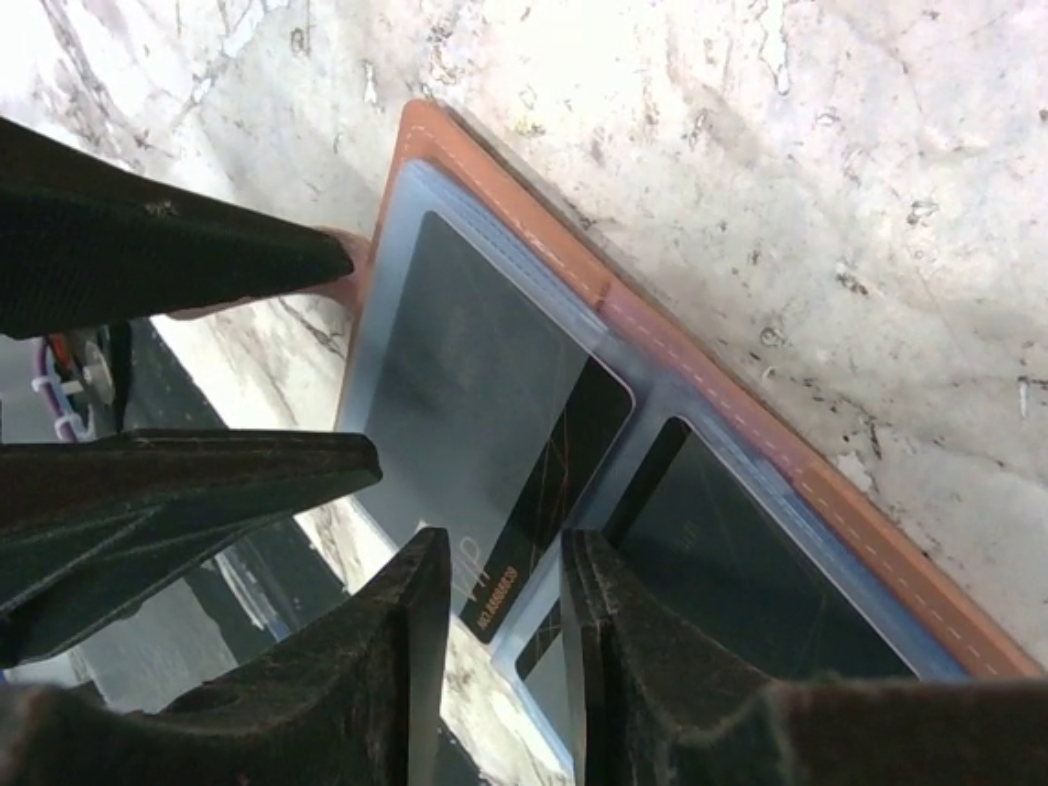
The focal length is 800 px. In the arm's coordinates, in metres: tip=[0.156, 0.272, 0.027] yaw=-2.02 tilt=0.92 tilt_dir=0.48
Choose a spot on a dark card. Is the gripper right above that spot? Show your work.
Dark card: at (497, 413)
Where the gripper would land: (549, 524)
Offset right in the image: about -0.014 m
Offset up in the image: about 0.020 m
Image right, in the arm's axes = (cos(yaw), sin(yaw)) = (cos(-2.02), sin(-2.02)) = (-0.434, -0.901)
Image up, in the arm's axes = (-sin(yaw), cos(yaw)) = (0.901, -0.434)
Move = offset right * image right + offset up * image up = -0.014 * (-0.434, -0.901) + 0.020 * (0.901, -0.434) = (0.024, 0.004) m
Goal = tip + move = (0.156, 0.272) + (0.024, 0.004) = (0.180, 0.276) m
Distance to move = sqrt(0.024^2 + 0.004^2) = 0.024 m
Lined up (within 0.02 m)? 0.024 >= 0.02, so no
